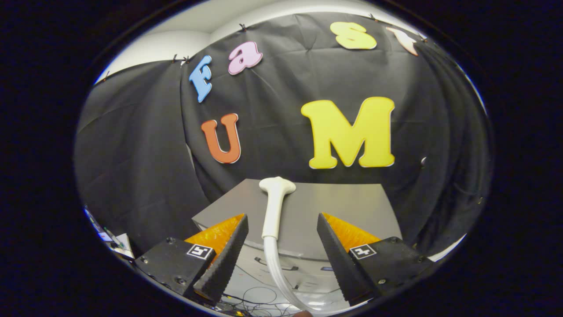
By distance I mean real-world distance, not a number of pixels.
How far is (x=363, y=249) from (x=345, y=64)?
62.3cm

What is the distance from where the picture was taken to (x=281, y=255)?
19.5 cm

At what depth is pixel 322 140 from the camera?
55.2 cm

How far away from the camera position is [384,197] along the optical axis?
30.3 cm

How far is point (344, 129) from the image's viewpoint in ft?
1.650

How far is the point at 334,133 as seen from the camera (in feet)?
1.713

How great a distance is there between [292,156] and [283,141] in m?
0.083

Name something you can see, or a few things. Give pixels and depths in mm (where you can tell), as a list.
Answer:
- dark handle (291, 269)
- grey cabinet (352, 207): 299 mm

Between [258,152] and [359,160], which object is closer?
[359,160]

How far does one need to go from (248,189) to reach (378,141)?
1.722 feet

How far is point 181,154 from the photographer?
0.770 metres

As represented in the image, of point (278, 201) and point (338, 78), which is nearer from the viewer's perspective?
point (278, 201)

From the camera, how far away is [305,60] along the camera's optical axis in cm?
43.0

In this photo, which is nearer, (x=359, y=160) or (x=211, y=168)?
(x=359, y=160)

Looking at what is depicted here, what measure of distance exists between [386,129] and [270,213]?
52.7 centimetres

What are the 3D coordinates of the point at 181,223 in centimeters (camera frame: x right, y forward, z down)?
(-73.1, 68.8, 51.6)

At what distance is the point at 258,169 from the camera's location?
71.7 centimetres

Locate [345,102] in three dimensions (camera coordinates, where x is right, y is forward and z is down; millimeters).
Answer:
(225, 461, -250)
